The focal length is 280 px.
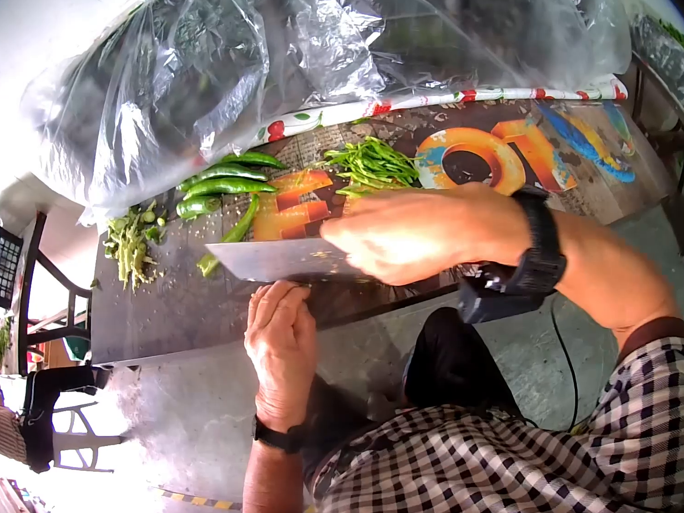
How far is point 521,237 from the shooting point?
0.136 meters

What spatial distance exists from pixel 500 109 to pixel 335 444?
0.630m

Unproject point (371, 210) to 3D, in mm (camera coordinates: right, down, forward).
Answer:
(20, -31, 190)

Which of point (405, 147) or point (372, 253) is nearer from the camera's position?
point (372, 253)

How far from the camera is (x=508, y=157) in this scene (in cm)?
32.1

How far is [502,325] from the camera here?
0.875 meters

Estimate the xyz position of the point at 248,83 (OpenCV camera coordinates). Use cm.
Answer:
(-10.3, -19.5, 26.1)

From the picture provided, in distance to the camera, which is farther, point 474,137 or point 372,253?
point 474,137

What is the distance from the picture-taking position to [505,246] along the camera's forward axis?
0.139m

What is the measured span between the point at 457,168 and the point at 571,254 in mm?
231

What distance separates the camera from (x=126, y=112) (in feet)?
0.747

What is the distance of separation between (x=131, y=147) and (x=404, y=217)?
0.334 metres

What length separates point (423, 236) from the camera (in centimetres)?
15.9

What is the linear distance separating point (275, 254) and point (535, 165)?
0.356 meters

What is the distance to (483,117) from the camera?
0.354m

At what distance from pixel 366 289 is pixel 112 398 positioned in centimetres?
174.0

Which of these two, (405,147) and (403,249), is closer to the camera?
(403,249)

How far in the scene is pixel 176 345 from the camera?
313 mm

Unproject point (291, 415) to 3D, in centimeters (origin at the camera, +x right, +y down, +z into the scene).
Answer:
(-4.9, 15.8, 24.5)

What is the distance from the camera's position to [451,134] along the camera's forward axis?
34.9cm

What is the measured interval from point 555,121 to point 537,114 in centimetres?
3.6
